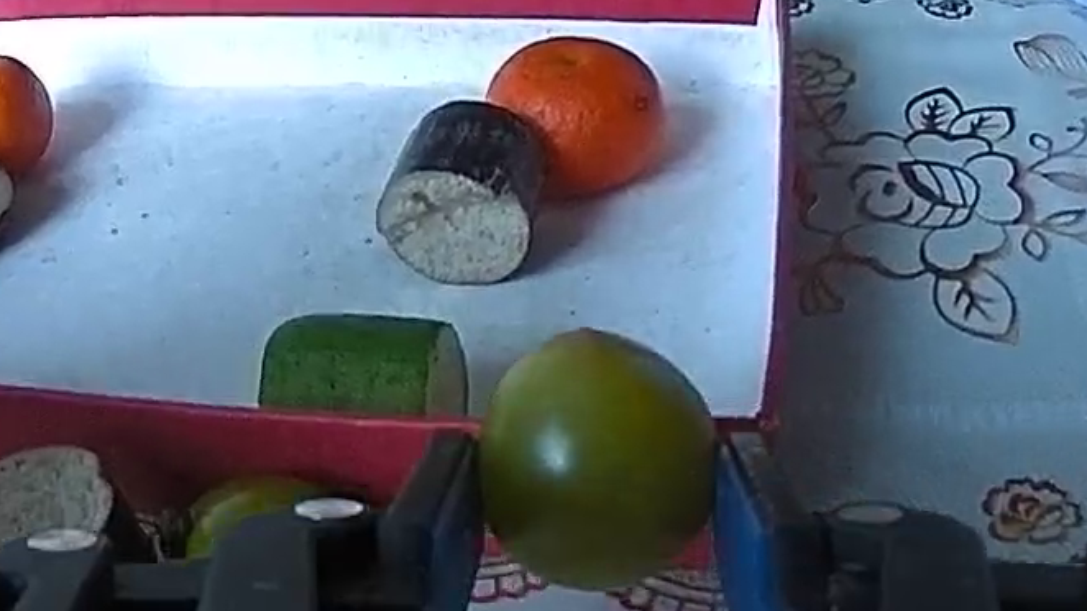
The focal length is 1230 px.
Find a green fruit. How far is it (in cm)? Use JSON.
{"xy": [596, 459], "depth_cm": 13.3}
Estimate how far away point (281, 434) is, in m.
0.187
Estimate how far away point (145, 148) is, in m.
0.343
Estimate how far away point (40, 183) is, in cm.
33.1
